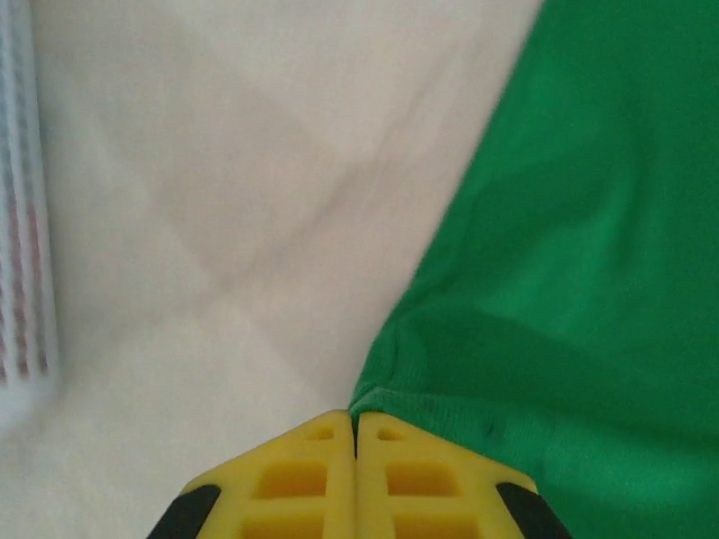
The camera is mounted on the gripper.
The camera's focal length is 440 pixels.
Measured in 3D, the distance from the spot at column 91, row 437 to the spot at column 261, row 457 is 7.2 inches.
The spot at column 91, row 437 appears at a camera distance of 8.2 inches.
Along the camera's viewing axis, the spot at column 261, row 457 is 2.8 inches out.
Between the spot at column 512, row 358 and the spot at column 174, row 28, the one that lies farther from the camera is the spot at column 174, row 28.
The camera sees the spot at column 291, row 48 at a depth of 8.3 inches.
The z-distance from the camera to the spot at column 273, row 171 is 8.1 inches.
